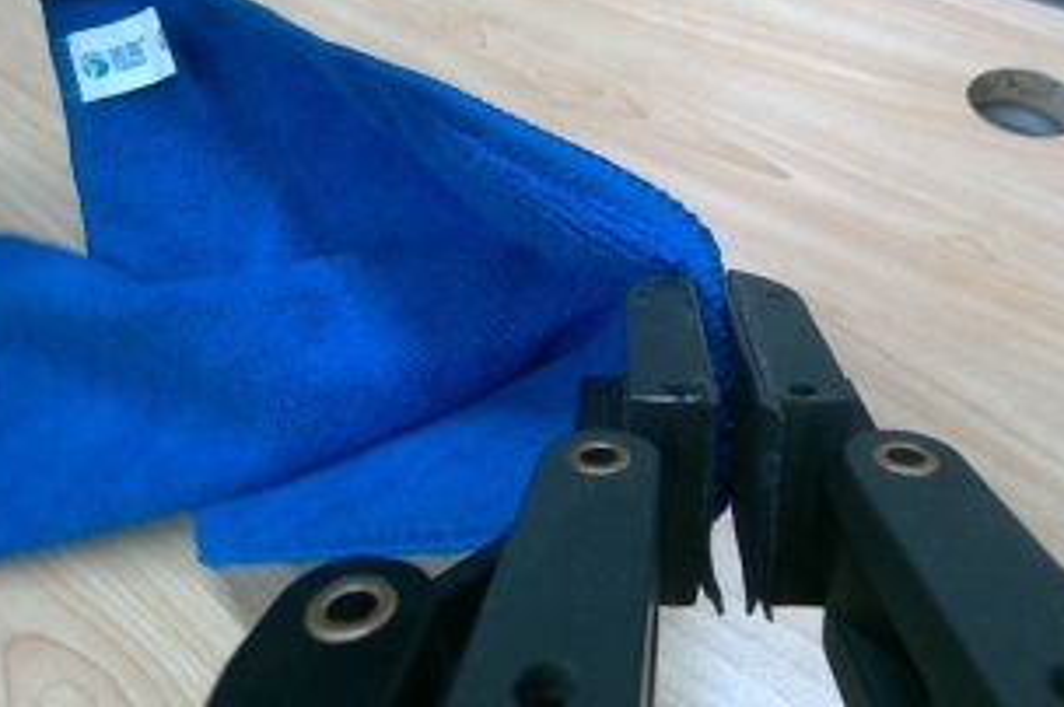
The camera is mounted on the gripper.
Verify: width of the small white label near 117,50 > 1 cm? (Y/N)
Y.
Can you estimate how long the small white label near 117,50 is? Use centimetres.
Estimated 2.9 cm.
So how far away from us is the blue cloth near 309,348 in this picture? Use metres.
I'd say 0.227 m.
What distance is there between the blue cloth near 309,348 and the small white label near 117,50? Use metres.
Just about 0.111 m.
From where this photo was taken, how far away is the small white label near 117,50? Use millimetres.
233 mm or so.
